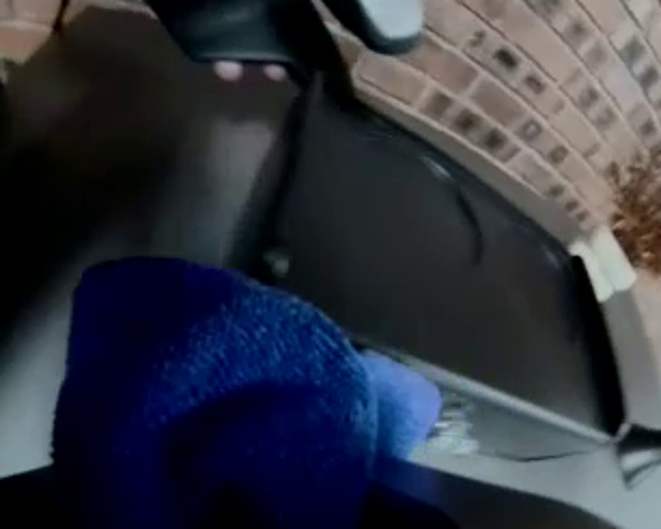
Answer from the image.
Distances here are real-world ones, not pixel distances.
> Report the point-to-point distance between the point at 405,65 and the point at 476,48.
Around 114mm.
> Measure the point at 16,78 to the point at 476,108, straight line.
Around 646mm.
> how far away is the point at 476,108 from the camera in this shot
Around 554mm.
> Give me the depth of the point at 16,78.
Around 161mm.
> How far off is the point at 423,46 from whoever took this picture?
Around 463mm.
